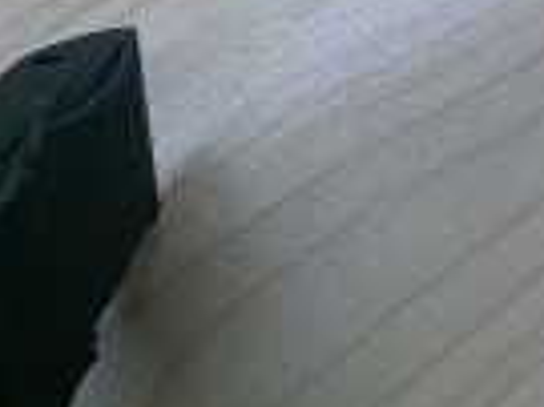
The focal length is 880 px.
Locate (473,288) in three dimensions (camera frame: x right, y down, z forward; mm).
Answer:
(23, 10, 97)

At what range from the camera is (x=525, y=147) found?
0.333 feet

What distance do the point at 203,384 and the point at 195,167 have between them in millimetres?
25

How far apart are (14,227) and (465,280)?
5.0cm

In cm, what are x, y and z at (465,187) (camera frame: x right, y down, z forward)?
(2.3, -0.2, 10.1)

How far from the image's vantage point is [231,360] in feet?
0.33

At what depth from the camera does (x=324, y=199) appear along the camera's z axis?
0.10 metres

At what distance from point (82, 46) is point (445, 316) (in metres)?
0.05

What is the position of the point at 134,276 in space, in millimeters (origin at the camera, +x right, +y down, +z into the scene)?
(-15, 8, 105)

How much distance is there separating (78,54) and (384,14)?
4.1cm

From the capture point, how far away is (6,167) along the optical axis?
0.07 m

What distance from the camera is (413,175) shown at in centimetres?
10.3

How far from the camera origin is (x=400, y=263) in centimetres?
10.0

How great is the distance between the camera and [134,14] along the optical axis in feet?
0.38

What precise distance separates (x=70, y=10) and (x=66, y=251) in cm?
4.9

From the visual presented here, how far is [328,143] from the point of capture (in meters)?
0.11

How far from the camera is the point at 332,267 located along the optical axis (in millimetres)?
101
